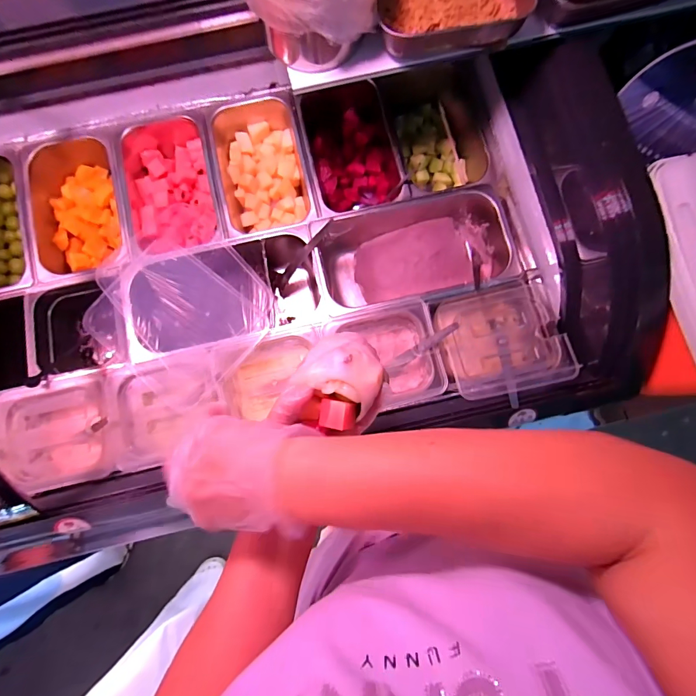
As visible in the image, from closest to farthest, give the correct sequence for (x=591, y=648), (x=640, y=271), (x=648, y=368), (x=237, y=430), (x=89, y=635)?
(x=591, y=648) → (x=237, y=430) → (x=640, y=271) → (x=648, y=368) → (x=89, y=635)

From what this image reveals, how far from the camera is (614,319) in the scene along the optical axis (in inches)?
20.18

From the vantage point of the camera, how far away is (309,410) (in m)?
0.36

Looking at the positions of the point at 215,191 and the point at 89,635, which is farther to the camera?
the point at 89,635

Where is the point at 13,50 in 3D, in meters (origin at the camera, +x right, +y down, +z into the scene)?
(-0.515, -0.458, 0.573)

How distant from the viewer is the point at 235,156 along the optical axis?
0.70 meters

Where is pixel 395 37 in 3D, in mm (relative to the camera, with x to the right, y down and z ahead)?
(59, -386, 463)

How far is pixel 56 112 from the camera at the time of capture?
0.68 m

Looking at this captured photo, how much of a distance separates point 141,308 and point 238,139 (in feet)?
1.20

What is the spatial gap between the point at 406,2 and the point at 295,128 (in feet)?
0.86

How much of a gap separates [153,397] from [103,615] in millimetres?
1310

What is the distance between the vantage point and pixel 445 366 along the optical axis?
1.926 ft

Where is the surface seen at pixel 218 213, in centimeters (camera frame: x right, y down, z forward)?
(-22.0, -22.9, 63.3)

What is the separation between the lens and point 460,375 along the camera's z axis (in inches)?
22.88

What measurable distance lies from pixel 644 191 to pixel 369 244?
1.325 feet

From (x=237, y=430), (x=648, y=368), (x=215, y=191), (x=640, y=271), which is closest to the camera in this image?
(x=237, y=430)

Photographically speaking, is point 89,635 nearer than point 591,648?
No

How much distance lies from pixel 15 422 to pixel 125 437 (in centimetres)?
17.7

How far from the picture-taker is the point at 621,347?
520 mm

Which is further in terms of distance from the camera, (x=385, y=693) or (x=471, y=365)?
(x=471, y=365)

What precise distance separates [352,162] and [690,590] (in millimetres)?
712

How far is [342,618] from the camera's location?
0.25 metres

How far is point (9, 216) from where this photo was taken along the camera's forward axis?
70.6 cm
